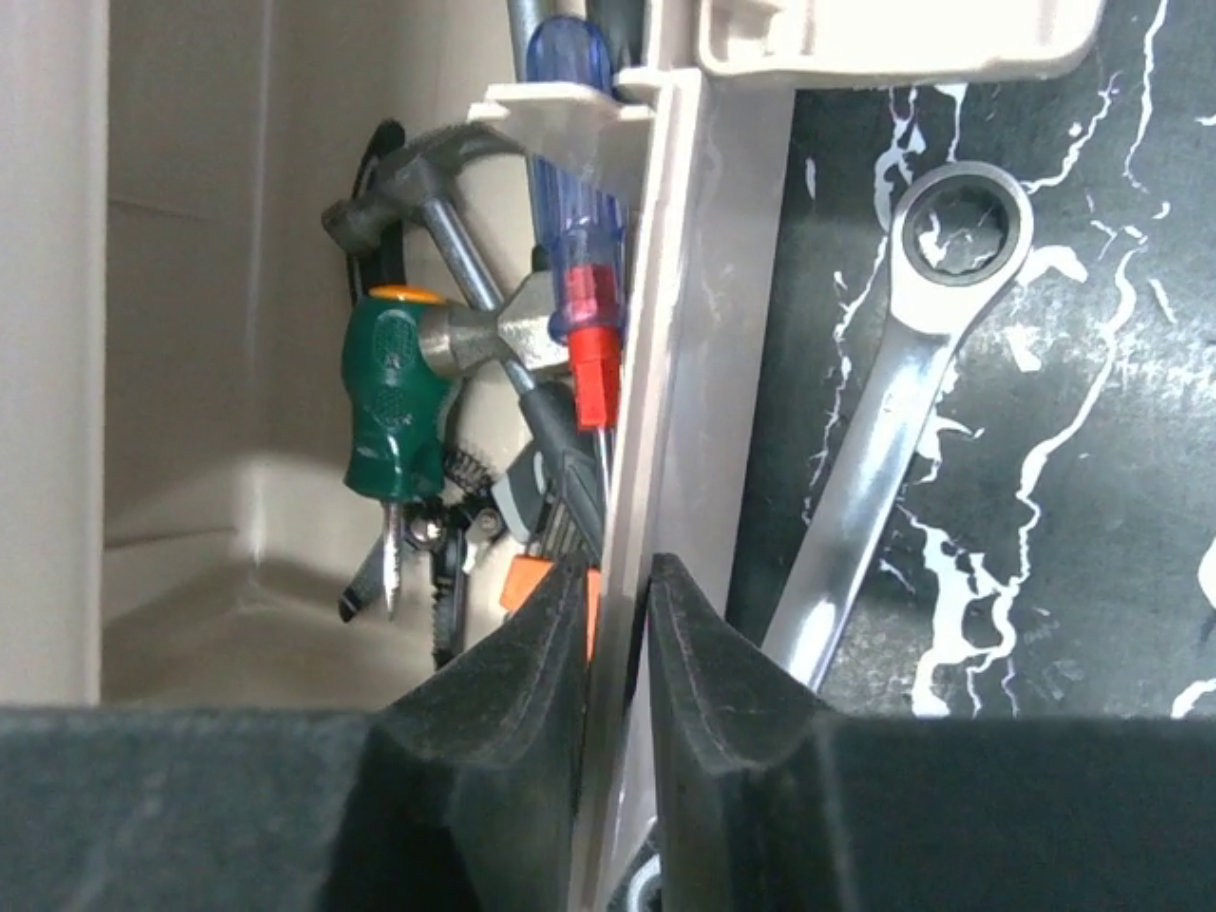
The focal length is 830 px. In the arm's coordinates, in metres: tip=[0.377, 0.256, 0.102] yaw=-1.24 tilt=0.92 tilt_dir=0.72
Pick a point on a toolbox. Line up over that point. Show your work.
Toolbox: pixel (702, 382)
Where the gripper would land: (731, 529)
Error right in the image ≈ 0.005 m (as if seen from straight overhead; perspective puts the point's pixel left of the landing spot)
Error up in the image ≈ 0.034 m
Image right, in the arm's axes = (cos(yaw), sin(yaw)) = (cos(-1.24), sin(-1.24)) = (0.325, -0.946)
Image up, in the arm's axes = (-sin(yaw), cos(yaw)) = (0.946, 0.325)
Move = error right · image right + error up · image up = 0.005 · (0.325, -0.946) + 0.034 · (0.946, 0.325) = (0.034, 0.006) m
Goal = tip + move = (0.377, 0.256) + (0.034, 0.006) = (0.411, 0.262) m
Distance to move = √(0.034² + 0.006²) = 0.035 m
Already lined up (within 0.02 m)? 0.035 ≥ 0.02, so no
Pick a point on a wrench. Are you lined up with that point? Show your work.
Wrench: pixel (884, 447)
Where the gripper would land: (731, 529)
Error right in the image ≈ 0.034 m
Error up in the image ≈ 0.020 m
Image right, in the arm's axes = (cos(yaw), sin(yaw)) = (cos(-1.24), sin(-1.24)) = (0.325, -0.946)
Image up, in the arm's axes = (-sin(yaw), cos(yaw)) = (0.946, 0.325)
Move = error right · image right + error up · image up = 0.034 · (0.325, -0.946) + 0.020 · (0.946, 0.325) = (0.030, -0.026) m
Goal = tip + move = (0.377, 0.256) + (0.030, -0.026) = (0.407, 0.230) m
Distance to move = √(0.030² + (-0.026)²) = 0.040 m
Lined up (within 0.02 m)? 0.040 ≥ 0.02, so no
